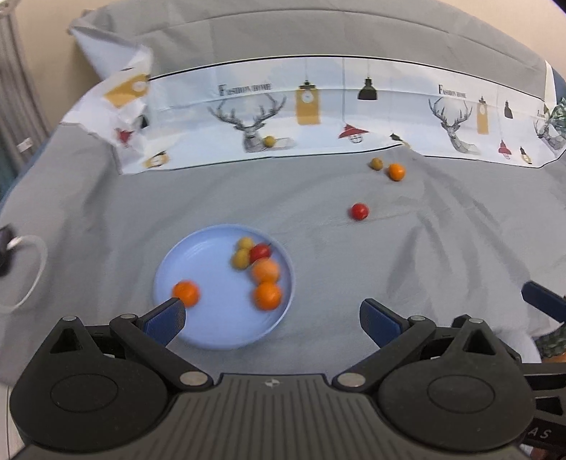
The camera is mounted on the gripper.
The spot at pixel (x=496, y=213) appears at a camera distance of 19 inches.
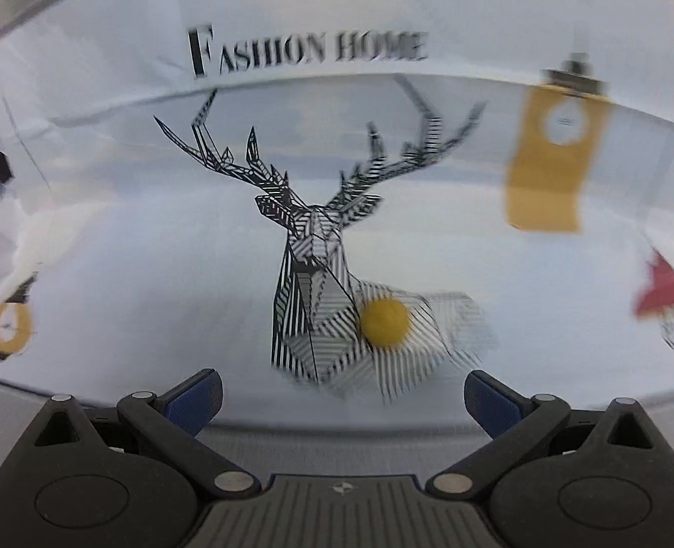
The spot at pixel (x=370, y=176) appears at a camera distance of 9 inches.
